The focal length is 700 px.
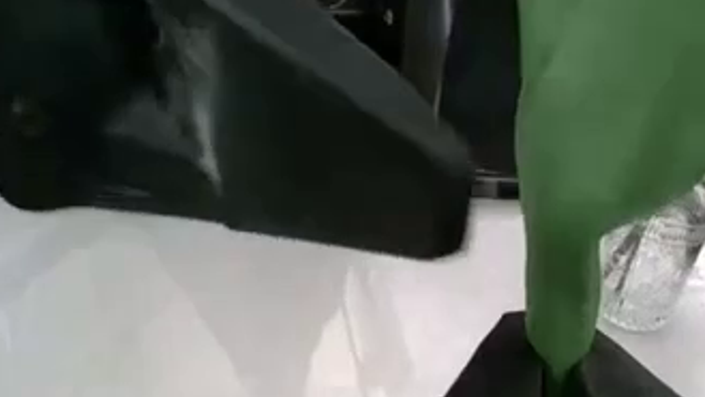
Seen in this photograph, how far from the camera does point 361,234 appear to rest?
8.4 centimetres

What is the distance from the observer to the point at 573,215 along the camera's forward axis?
0.084 m

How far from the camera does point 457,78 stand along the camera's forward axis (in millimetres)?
123

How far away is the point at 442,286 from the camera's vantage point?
482 mm

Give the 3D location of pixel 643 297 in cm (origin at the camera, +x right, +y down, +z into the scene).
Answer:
(20.1, 6.8, 44.9)

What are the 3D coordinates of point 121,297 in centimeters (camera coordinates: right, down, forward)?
(-13.5, 6.0, 44.3)

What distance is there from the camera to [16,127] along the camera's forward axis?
0.382 feet

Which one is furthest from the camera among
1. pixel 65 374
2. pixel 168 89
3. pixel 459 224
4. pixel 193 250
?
pixel 193 250

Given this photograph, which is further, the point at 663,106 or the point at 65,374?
the point at 65,374

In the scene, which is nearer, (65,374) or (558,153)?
(558,153)

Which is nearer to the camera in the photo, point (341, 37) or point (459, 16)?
point (341, 37)

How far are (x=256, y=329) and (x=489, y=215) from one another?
0.774 feet

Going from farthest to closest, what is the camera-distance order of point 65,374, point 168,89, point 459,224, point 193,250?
point 193,250
point 65,374
point 168,89
point 459,224

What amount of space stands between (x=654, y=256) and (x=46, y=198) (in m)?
0.404

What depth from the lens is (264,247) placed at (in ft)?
1.648

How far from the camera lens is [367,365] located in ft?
1.337

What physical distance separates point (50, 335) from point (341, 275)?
17.4 cm

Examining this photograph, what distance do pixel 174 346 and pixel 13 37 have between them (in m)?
0.321

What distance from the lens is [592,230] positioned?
3.29 inches

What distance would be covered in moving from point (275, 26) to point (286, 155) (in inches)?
0.63

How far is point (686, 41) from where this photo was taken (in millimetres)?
73

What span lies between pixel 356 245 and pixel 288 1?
0.113 ft

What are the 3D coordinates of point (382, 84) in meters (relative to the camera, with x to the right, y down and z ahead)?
(0.004, -0.013, 0.083)
